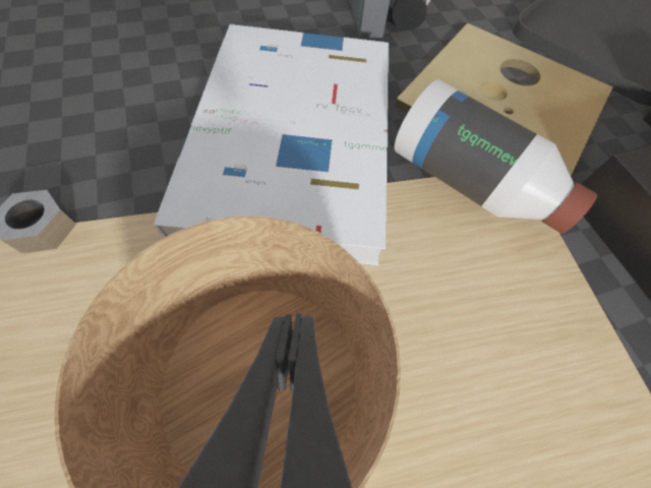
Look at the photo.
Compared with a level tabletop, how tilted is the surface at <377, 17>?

90 degrees

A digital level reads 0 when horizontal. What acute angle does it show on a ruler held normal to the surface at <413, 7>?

0 degrees

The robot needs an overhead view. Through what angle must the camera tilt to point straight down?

28 degrees

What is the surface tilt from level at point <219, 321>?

0 degrees

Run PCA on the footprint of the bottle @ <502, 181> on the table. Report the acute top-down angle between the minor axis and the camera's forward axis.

40 degrees

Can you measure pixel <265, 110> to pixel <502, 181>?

0.16 m

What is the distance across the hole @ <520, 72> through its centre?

0.04 m

